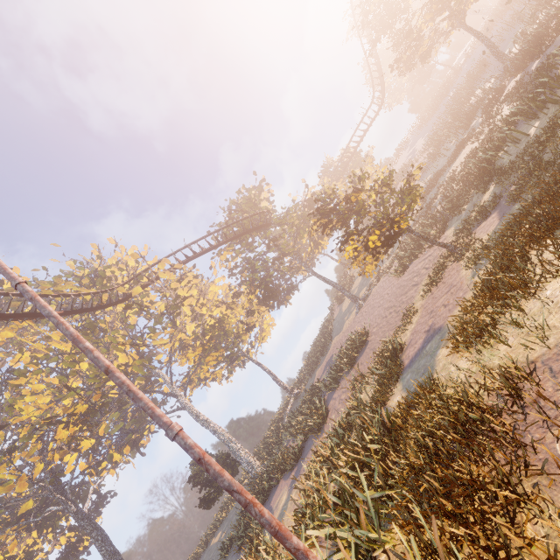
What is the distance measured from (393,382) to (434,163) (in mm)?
30261

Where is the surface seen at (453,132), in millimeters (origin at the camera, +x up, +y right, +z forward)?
(16291, 19191, 30938)

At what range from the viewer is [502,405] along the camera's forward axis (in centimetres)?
444

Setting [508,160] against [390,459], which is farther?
[508,160]

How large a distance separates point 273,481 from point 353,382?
40.9ft

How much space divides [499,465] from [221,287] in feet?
122

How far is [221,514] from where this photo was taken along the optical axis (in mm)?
32125

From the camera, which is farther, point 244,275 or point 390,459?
point 244,275

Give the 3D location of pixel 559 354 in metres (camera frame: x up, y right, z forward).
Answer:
(-1.15, 4.31, 4.32)

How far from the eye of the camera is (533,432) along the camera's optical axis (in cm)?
388

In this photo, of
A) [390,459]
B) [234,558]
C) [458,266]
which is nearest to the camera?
[390,459]

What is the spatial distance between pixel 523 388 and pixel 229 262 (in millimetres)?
32502

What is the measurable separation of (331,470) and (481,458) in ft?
30.6

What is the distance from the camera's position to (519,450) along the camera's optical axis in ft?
12.8

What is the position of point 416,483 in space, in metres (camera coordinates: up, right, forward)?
(-3.75, 2.51, 5.16)

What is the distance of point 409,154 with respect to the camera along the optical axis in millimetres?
48844

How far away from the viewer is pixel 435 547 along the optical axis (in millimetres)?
3957

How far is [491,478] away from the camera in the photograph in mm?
3625

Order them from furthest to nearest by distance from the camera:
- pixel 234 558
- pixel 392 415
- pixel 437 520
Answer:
pixel 234 558 → pixel 392 415 → pixel 437 520

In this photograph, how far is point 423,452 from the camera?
220 inches

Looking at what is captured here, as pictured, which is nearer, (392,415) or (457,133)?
(392,415)

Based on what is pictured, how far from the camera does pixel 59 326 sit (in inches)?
180

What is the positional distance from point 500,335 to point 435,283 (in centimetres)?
917
